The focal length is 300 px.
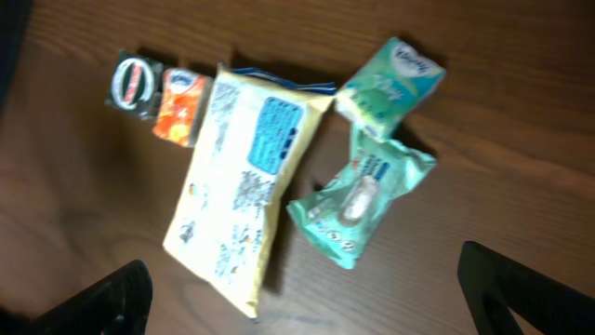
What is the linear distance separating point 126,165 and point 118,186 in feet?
0.10

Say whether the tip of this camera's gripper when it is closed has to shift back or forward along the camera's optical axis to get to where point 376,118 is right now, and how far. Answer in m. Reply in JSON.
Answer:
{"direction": "forward", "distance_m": 0.127}

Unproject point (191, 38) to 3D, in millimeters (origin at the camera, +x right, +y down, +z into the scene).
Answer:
(-112, -139, 327)

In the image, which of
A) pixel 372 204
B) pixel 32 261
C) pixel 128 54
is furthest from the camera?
pixel 32 261

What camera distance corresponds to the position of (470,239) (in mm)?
249

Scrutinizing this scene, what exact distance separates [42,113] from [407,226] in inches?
18.82

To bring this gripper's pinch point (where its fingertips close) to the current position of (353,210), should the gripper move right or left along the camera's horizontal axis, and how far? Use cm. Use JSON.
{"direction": "right", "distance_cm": 4.7}

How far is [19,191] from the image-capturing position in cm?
42.3

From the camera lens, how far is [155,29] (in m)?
0.34

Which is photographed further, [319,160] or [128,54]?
[128,54]

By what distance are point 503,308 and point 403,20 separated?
251 millimetres

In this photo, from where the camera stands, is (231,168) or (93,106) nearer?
(231,168)

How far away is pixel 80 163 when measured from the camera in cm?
38.4

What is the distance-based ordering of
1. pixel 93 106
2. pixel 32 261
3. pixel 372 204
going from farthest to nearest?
pixel 32 261 → pixel 93 106 → pixel 372 204

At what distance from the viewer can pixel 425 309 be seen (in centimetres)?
26.2

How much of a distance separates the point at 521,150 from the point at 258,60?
244 millimetres

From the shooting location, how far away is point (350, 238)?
245mm

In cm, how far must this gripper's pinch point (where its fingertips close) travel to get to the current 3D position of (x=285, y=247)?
21.1

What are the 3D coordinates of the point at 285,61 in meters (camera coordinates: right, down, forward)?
(-0.009, -0.102, 0.295)

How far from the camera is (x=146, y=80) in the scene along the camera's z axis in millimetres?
319

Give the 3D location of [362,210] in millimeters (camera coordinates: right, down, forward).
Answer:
(53, 35, 240)

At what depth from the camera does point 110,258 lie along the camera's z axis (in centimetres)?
37.4

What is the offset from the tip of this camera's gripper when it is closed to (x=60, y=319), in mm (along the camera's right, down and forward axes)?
(-47, -4, -35)

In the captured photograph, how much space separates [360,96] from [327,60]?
74 millimetres

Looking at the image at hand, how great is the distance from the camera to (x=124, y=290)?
0.253ft

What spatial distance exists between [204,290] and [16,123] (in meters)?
0.36
